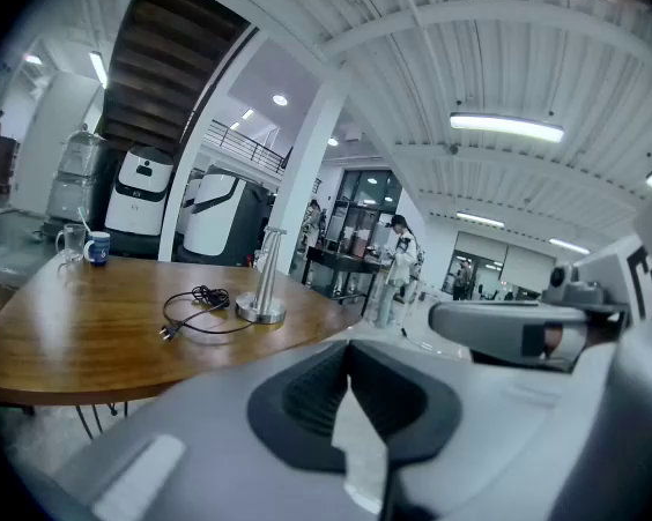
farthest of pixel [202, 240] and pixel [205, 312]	pixel [202, 240]
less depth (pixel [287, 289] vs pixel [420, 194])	pixel [287, 289]
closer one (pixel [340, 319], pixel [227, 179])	pixel [340, 319]
